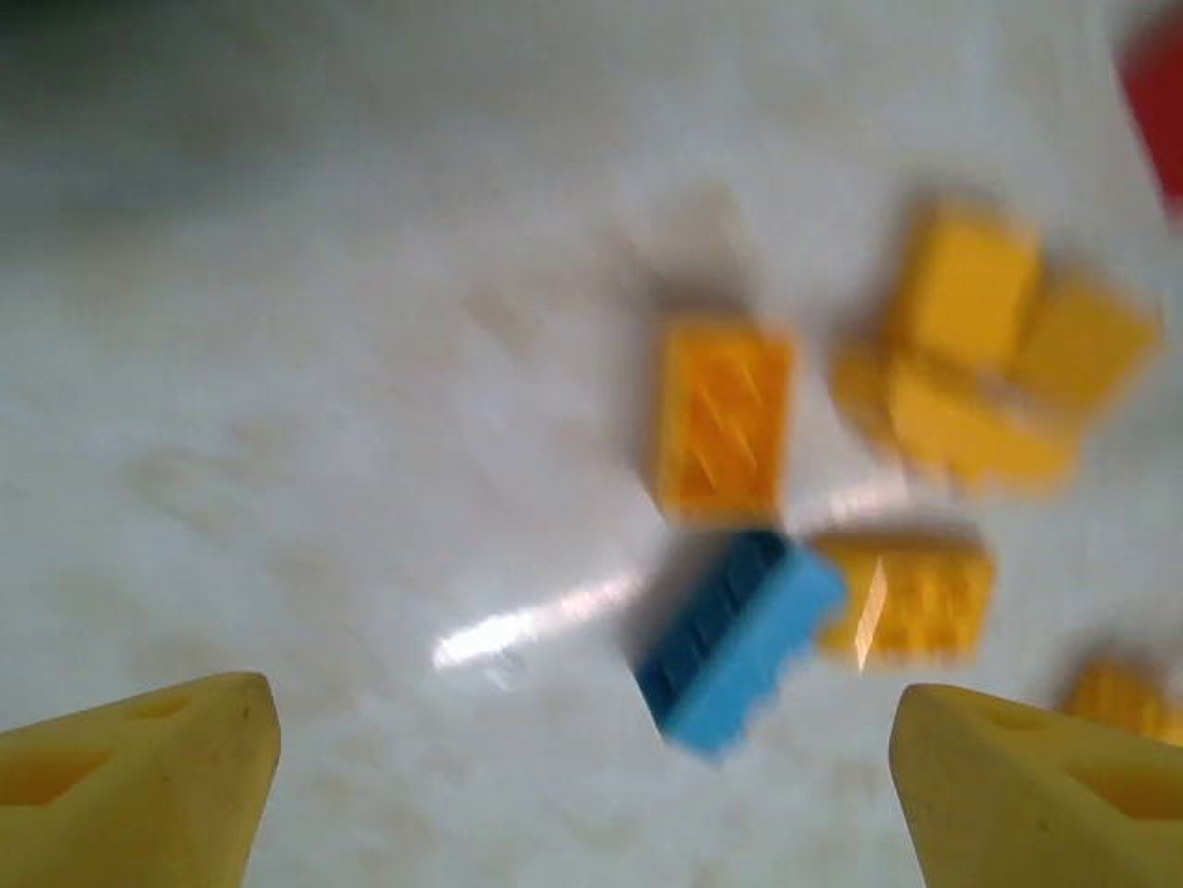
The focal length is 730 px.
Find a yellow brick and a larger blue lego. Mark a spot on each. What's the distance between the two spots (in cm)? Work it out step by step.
Yellow brick: at (1082, 346), depth ≈ 19.7 cm
Larger blue lego: at (758, 609), depth ≈ 19.1 cm
Difference in the image plane ≈ 11.4 cm
Depth difference = 19.7 − 19.1 = 0.6 cm
Distance = √(difference in the image plane² + depth difference²) = √(11.4² + 0.6²) = 11.4 cm
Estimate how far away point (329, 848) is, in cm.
22.5
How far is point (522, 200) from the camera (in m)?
0.182
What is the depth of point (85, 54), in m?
0.158
